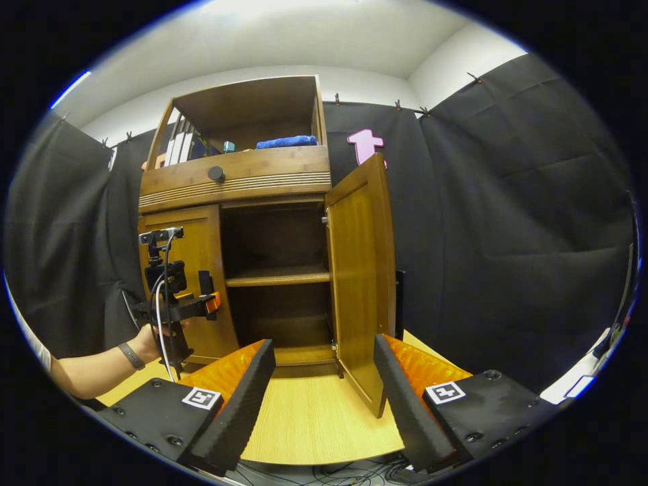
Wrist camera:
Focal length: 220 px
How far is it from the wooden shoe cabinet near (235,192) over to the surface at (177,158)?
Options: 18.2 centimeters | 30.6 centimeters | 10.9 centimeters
30.6 centimeters
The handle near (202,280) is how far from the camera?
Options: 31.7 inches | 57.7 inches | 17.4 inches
17.4 inches
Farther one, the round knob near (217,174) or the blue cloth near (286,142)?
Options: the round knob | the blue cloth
the blue cloth
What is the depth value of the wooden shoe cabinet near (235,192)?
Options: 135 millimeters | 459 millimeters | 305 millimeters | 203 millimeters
459 millimeters
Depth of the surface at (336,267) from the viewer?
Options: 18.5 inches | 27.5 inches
18.5 inches
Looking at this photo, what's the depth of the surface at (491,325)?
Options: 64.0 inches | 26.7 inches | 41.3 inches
26.7 inches
